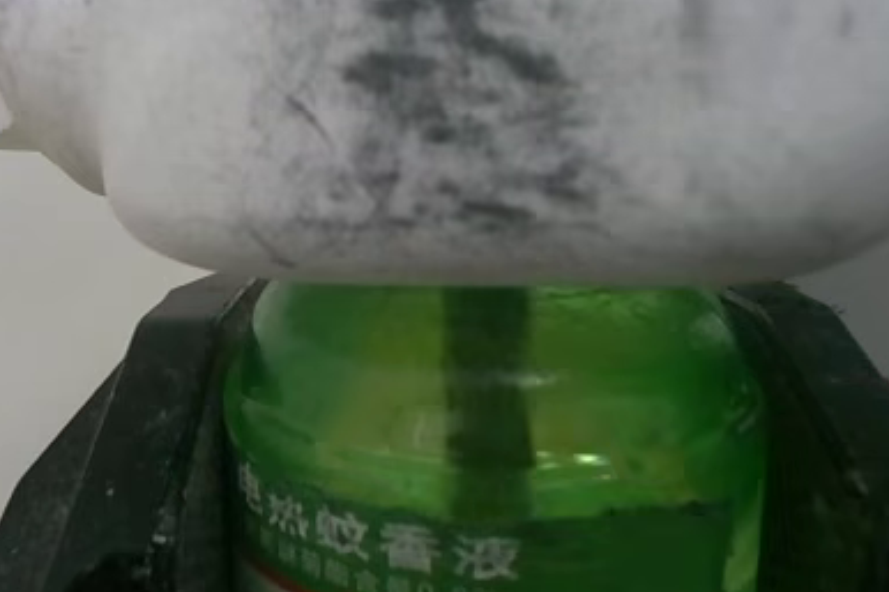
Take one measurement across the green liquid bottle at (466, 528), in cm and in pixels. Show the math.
Physical size ≈ 3.8 cm
Edge pixels: (238, 528), (758, 528)
Size in pixels = 758 - 238 = 520 px
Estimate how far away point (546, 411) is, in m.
0.061
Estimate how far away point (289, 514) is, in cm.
6.3
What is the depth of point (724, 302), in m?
0.079
